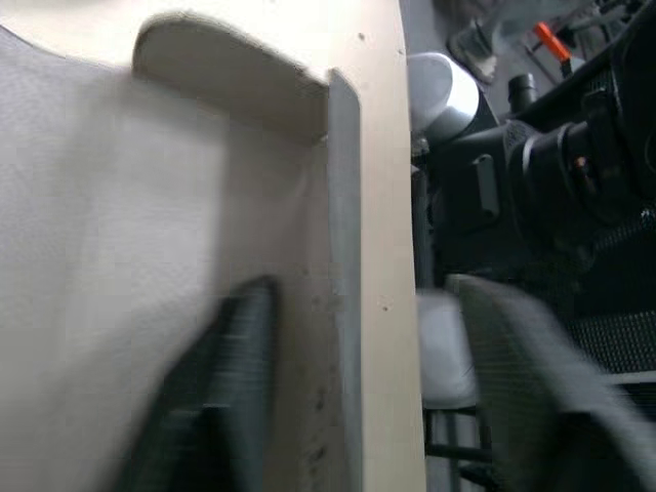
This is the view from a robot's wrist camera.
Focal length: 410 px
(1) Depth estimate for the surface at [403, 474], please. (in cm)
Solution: about 11.2 cm
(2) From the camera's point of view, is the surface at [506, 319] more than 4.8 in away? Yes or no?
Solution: no
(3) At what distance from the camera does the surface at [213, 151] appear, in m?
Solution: about 0.108 m
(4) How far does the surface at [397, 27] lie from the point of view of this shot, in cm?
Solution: about 16.9 cm
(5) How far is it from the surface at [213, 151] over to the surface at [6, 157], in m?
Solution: about 0.045 m
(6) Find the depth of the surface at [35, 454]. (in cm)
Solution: about 7.1 cm
